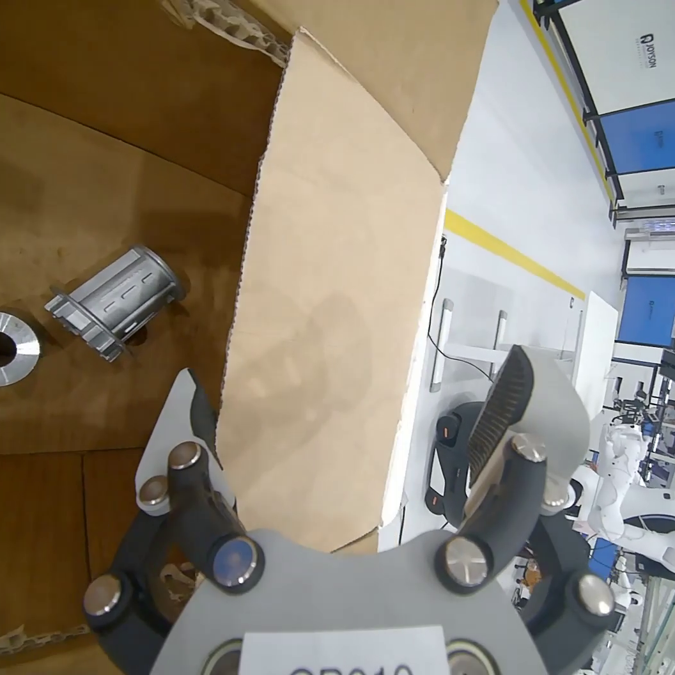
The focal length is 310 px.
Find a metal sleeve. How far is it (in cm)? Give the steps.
Position in the image: (119, 300)
Opposite edges: (96, 275), (143, 328)
Apparent span = sqrt((143 - 96)^2 + (328 - 275)^2) = 71 px
True span ≈ 4.2 cm
Depth = focal length * true span / apparent span = 310 * 4.2 / 71 = 18.3 cm
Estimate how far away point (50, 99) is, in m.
0.160
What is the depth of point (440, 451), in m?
1.520
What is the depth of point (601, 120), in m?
2.610
